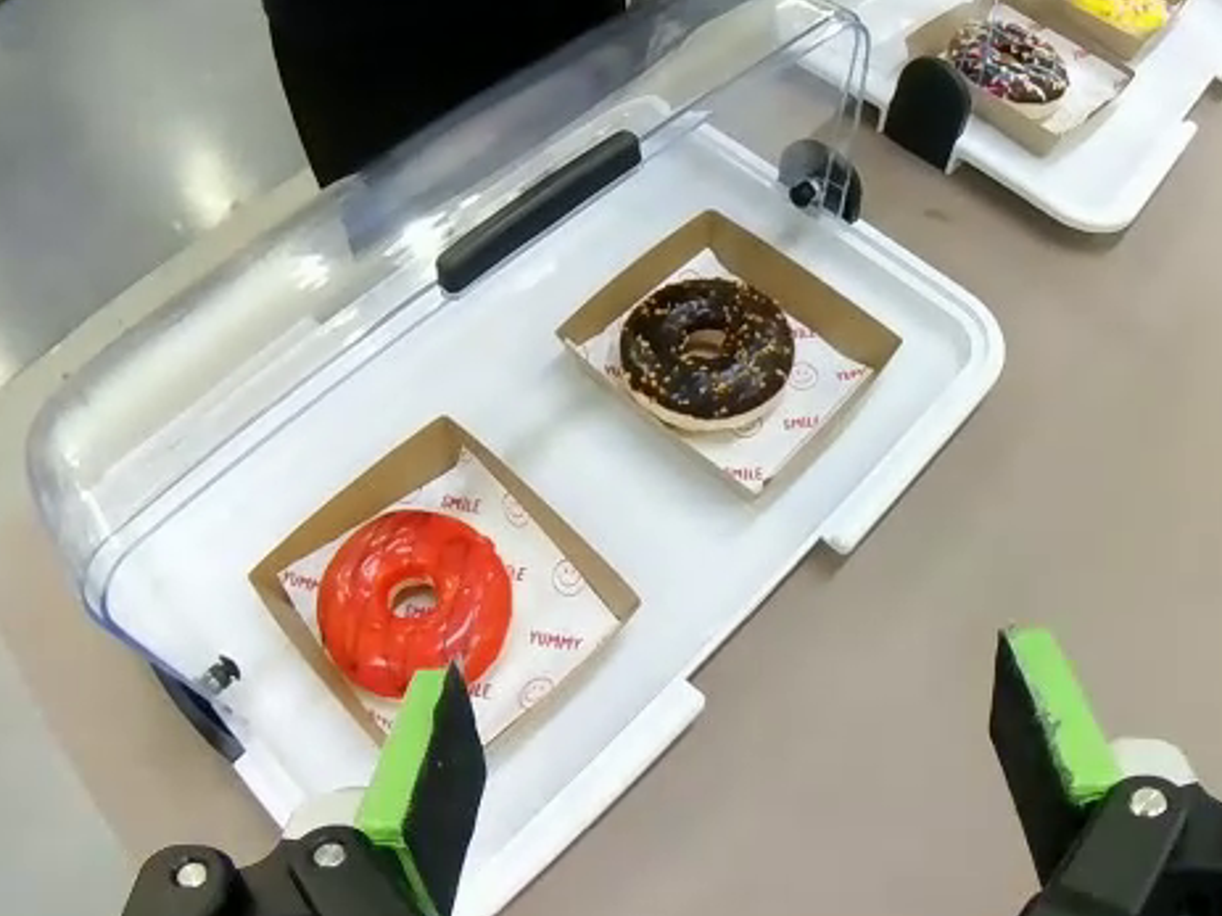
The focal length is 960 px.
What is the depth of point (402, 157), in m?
0.380
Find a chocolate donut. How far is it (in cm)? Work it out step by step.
Location: (703, 344)
Edge pixels: (621, 353), (793, 353)
Span in pixels = 793 − 621 = 172 px
True span ≈ 9.0 cm
Depth = focal length × true span ÷ span in pixels = 960 × 9.0 ÷ 172 = 50.2 cm
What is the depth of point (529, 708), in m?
0.408
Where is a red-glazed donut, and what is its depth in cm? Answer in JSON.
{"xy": [410, 547], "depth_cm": 42.2}
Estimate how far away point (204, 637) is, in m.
0.413
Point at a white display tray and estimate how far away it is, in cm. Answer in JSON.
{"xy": [703, 550], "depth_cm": 46.9}
